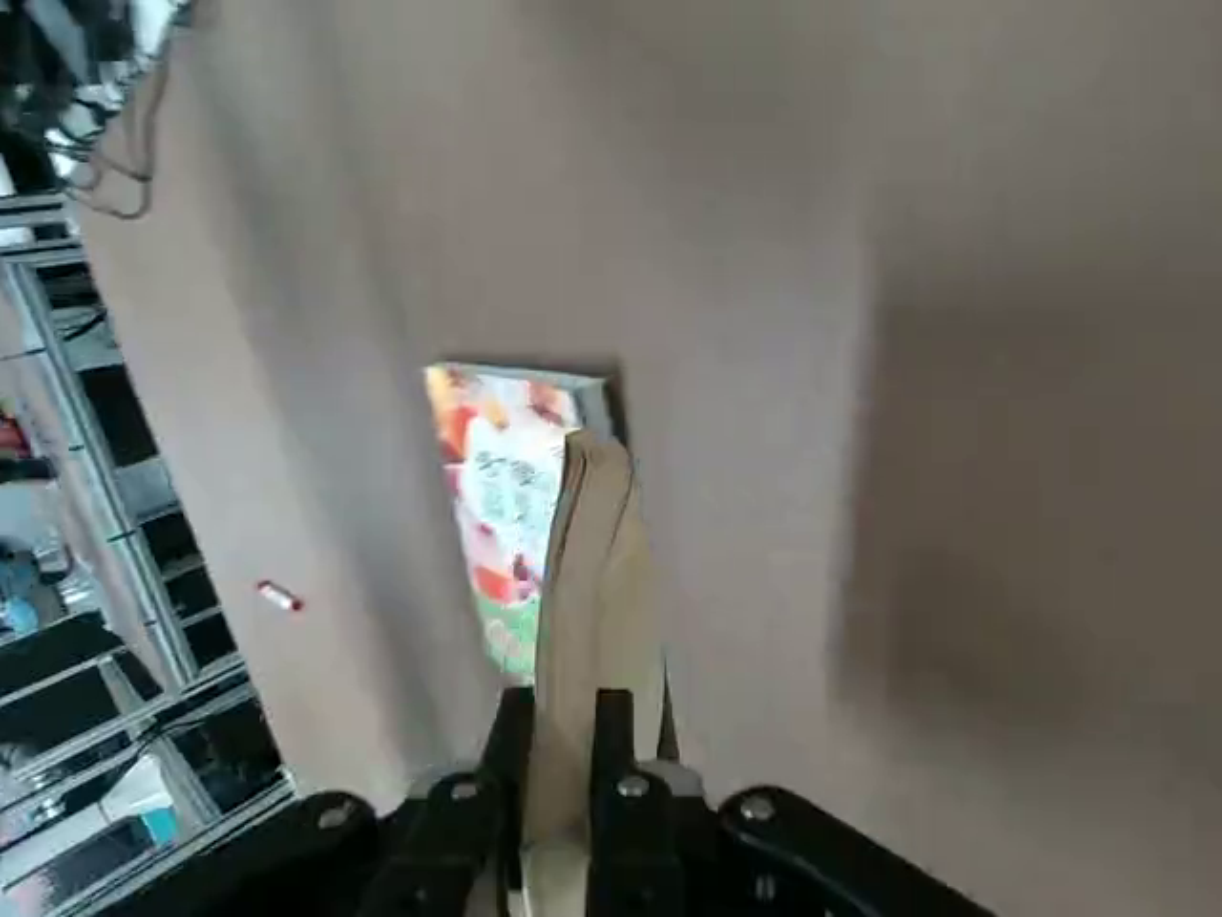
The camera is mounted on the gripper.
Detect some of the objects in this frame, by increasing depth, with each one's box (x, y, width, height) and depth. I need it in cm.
- colorful floral book: [426, 363, 185, 321], 47.3 cm
- red and white tube: [256, 579, 48, 32], 102.5 cm

